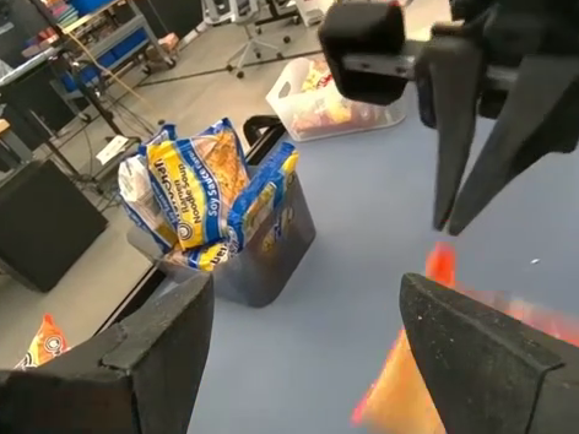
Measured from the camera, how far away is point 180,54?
17.908 ft

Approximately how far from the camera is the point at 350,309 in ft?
1.20

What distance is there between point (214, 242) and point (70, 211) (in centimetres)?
241.5

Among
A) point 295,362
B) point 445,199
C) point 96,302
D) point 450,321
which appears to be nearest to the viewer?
point 450,321

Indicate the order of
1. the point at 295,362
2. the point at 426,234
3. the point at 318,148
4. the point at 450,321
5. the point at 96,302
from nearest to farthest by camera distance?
the point at 450,321 < the point at 295,362 < the point at 426,234 < the point at 318,148 < the point at 96,302

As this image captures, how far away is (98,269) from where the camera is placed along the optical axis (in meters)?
2.36

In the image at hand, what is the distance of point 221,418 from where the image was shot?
0.34 metres

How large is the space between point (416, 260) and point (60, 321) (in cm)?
226.6

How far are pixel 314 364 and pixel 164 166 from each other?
26.1cm

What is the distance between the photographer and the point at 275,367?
1.156 feet

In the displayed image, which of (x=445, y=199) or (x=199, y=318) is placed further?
(x=445, y=199)

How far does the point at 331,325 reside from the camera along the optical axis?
1.185 feet

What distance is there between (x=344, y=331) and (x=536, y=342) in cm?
29.4

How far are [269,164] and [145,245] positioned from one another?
0.20m

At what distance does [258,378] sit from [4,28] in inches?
132.14

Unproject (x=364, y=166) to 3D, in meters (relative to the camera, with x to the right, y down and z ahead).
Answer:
(0.097, -0.066, 0.519)

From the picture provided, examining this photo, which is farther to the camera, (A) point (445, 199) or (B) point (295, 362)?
(B) point (295, 362)

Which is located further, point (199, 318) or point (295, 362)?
point (295, 362)

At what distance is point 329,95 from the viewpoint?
0.56m

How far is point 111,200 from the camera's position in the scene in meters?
3.02

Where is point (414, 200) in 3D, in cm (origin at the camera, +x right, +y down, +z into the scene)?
(13.4, -1.8, 43.6)

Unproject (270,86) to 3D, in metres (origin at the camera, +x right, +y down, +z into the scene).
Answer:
(-0.165, -1.108, 3.373)

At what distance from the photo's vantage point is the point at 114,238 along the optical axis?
2546 mm
